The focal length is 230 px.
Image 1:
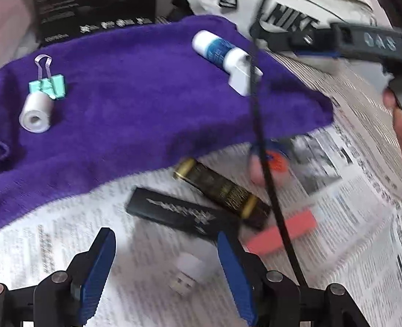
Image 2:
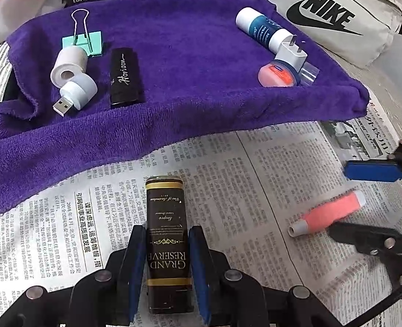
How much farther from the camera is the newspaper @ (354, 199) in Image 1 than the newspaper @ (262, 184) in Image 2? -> 3.6cm.
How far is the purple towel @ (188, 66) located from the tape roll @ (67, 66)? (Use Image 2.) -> 11.0cm.
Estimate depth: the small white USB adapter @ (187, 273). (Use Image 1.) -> 12.2cm.
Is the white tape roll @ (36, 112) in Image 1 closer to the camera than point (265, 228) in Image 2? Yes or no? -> No.
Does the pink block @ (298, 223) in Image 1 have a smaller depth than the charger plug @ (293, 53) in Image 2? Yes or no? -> Yes.
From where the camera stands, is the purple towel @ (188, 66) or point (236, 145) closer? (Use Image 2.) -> Point (236, 145).
